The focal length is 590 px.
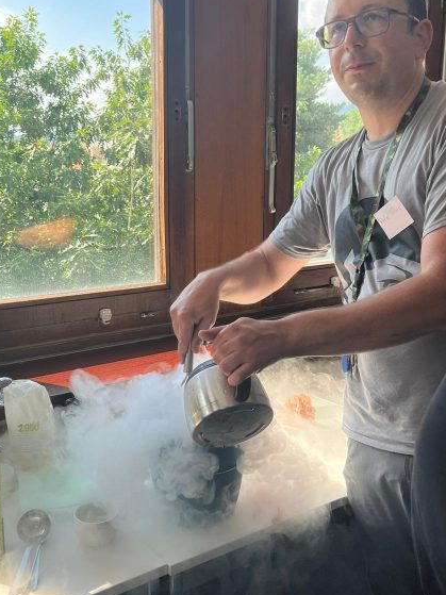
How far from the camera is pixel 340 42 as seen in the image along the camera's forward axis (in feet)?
4.12

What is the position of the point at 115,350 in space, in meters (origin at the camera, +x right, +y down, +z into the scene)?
(-0.35, 0.17, 1.92)

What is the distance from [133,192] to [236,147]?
0.42 meters

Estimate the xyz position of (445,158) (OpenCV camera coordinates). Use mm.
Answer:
(386, -243, 1056)

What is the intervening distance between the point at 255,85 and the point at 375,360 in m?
1.31

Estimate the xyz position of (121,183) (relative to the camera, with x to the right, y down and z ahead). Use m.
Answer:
(-0.33, -0.37, 1.93)

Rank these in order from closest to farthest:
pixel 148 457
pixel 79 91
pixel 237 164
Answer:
1. pixel 148 457
2. pixel 79 91
3. pixel 237 164

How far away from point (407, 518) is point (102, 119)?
1.40 meters

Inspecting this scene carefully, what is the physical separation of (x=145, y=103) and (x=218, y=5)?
42 cm

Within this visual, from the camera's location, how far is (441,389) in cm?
66

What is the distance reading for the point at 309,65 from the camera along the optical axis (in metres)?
2.28

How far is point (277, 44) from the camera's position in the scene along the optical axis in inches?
84.3

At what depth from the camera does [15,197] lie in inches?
67.4

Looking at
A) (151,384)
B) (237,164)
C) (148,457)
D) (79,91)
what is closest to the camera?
(148,457)

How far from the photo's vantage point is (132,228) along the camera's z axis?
1.98 metres

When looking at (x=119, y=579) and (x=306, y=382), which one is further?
(x=306, y=382)

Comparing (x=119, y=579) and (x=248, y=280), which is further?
(x=248, y=280)

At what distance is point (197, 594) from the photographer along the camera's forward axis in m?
1.14

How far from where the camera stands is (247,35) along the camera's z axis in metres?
2.07

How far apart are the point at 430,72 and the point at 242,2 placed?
3.65 feet

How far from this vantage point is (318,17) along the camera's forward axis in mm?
2271

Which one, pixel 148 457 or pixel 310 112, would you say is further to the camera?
pixel 310 112

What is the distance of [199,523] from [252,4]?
174cm
